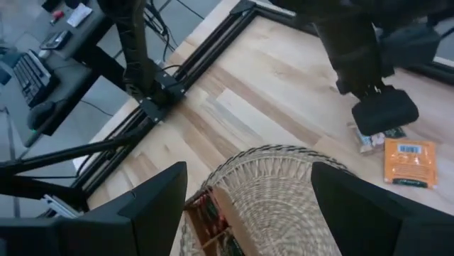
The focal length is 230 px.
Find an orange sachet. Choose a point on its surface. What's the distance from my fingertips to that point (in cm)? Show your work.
Where the fingertips would meet: pixel (250, 169), depth: about 10.9 cm
Orange sachet: pixel (410, 164), depth: about 36.2 cm
Forward = object depth - fingertip depth = 36.2 - 10.9 = 25.3 cm
Right of the fingertips: about 28.0 cm
Down from the fingertips: about 3.7 cm
Straight-line distance = sqrt(forward^2 + right^2 + down^2) = sqrt(25.3^2 + 28.0^2 + 3.7^2) = 37.9 cm
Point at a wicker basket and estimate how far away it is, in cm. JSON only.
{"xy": [264, 176], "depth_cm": 45.6}
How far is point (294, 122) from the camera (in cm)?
48.0
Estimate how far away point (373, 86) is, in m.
0.300
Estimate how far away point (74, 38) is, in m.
0.803
